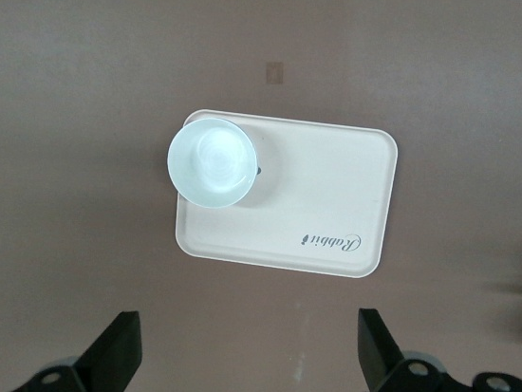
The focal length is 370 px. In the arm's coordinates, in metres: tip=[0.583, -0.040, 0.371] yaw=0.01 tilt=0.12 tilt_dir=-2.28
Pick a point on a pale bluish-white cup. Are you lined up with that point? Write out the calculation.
Pale bluish-white cup: pixel (213, 166)
Going straight down, the gripper lands at: (287, 174)
Gap right in the picture ≈ -0.106 m
Gap up in the picture ≈ 0.014 m
Picture right, in the arm's axes = (cos(yaw), sin(yaw)) = (cos(0.01), sin(0.01)) = (1.000, 0.010)
Picture up, in the arm's axes = (-sin(yaw), cos(yaw)) = (-0.010, 1.000)
Move = gap right × picture right + gap up × picture up = -0.106 × (1.000, 0.010) + 0.014 × (-0.010, 1.000) = (-0.106, 0.013) m
New position = tip + move = (0.583, -0.040) + (-0.106, 0.013) = (0.477, -0.027) m
Length of the move = √((-0.106)² + 0.013²) = 0.107 m
Lined up (within 0.02 m)? 0.107 ≥ 0.02, so no
